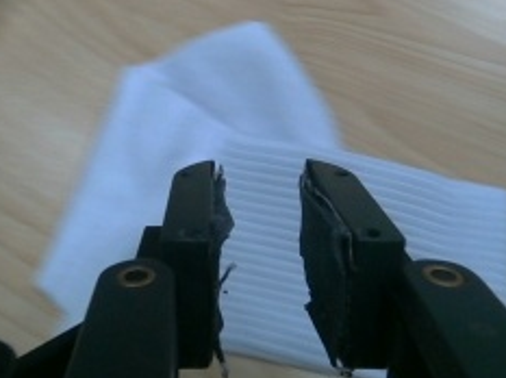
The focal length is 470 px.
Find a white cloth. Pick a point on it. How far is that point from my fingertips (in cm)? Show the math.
Where the fingertips would meet: pixel (258, 201), depth ≈ 11.2 cm
White cloth: pixel (222, 103), depth ≈ 19.0 cm
Forward = object depth - fingertip depth = 19.0 - 11.2 = 7.8 cm
Right of the fingertips ≈ -0.8 cm
Down from the fingertips ≈ -3.5 cm
Distance = √(forward² + right² + down²) = √(7.8² + (-0.8)² + (-3.5)²) = 8.6 cm
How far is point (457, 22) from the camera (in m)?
0.20
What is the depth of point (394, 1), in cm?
20.7
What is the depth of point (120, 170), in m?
0.18
